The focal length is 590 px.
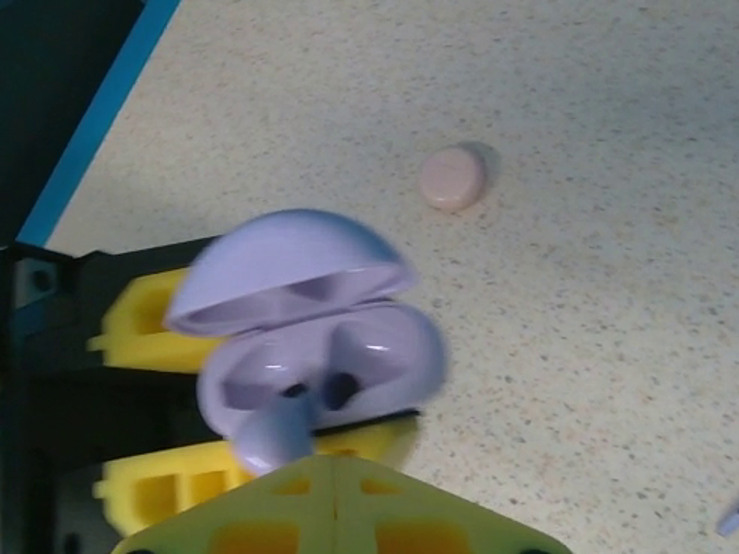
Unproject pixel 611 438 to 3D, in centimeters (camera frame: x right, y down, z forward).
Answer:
(14.2, 9.5, 35.7)

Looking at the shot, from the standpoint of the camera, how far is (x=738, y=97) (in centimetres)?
38.5

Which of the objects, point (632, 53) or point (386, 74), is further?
point (386, 74)

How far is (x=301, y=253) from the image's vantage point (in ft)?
0.325

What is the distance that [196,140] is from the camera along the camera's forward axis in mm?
586

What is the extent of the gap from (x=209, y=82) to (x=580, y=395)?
0.468 m

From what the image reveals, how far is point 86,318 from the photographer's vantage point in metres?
0.129

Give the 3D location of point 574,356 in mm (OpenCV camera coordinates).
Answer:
(128, 49, 379)

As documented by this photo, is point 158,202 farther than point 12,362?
Yes

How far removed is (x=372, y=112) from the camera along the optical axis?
504mm

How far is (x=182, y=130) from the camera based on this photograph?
0.600 m

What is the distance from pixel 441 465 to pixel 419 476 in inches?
0.68

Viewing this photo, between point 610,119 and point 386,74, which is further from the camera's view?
point 386,74

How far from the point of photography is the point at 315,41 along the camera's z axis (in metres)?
0.557

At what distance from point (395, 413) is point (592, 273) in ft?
1.018

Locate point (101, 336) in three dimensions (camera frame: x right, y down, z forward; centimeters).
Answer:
(-5.9, 1.3, 12.7)

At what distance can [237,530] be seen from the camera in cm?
7.0

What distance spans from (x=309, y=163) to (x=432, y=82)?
0.124 meters

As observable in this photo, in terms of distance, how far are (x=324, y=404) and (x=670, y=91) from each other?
0.391 meters

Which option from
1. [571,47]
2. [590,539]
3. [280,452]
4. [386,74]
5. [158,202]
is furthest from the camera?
[158,202]

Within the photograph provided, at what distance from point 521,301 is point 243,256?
1.070ft

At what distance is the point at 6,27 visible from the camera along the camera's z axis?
60.2 centimetres

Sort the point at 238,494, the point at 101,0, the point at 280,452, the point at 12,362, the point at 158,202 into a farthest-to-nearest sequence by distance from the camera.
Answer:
the point at 101,0 > the point at 158,202 > the point at 12,362 > the point at 280,452 > the point at 238,494
